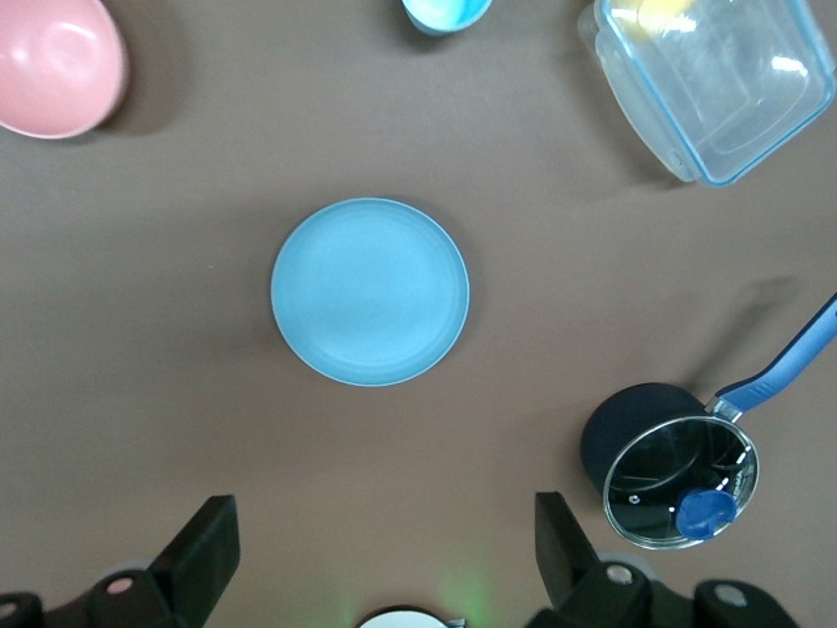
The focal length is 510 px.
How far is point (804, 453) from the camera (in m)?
0.636
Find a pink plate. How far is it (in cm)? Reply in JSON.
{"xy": [62, 49], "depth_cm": 43.5}
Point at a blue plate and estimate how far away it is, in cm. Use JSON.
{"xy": [370, 278], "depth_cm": 53.0}
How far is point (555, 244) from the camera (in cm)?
53.2
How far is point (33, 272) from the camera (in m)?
0.507
